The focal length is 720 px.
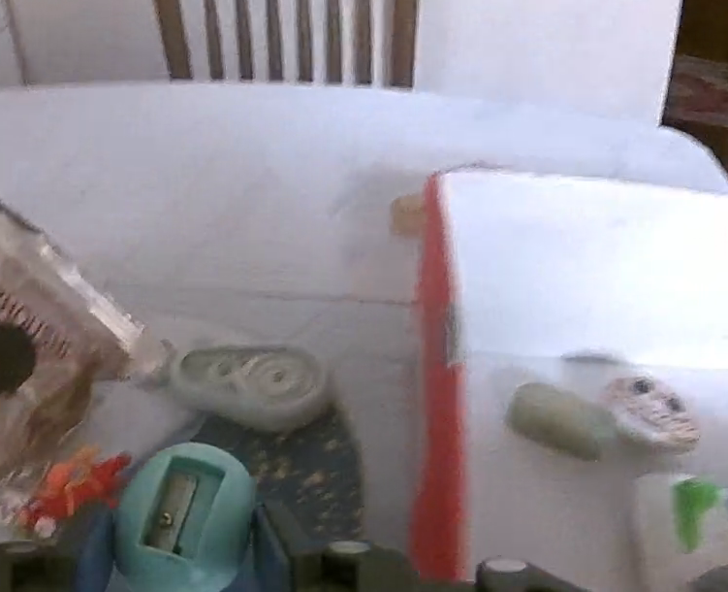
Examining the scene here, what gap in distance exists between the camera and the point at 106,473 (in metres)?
0.302

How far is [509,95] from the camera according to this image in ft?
4.413

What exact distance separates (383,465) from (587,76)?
1.182 m

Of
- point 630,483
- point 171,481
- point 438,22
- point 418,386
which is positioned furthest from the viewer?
point 438,22

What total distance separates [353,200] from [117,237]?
16.3cm

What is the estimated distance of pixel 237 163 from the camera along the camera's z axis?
1.751 ft

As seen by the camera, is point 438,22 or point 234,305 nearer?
point 234,305

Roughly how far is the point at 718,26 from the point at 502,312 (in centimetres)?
297.0

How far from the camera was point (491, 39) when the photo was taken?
4.171 feet

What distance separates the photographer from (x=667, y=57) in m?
1.272

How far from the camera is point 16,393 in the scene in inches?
6.66

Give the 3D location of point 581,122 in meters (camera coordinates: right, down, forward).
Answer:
(0.197, -0.152, 0.609)

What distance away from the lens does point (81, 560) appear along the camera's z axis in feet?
0.301

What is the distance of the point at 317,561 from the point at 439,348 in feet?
0.565

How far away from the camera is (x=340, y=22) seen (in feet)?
3.959

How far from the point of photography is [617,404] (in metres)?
0.323

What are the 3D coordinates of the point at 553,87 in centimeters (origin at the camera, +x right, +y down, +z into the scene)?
(38.0, -39.7, 132.8)

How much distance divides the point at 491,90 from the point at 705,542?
1.198 m

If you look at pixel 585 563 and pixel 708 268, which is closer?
pixel 585 563

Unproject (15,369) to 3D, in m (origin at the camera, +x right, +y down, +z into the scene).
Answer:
(-0.082, 0.017, 0.156)

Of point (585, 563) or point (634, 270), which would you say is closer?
point (585, 563)

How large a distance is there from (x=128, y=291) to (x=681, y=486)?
32.2cm

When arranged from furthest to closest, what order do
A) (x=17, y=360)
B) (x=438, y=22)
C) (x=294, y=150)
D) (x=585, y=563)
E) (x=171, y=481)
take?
(x=438, y=22) → (x=294, y=150) → (x=585, y=563) → (x=17, y=360) → (x=171, y=481)
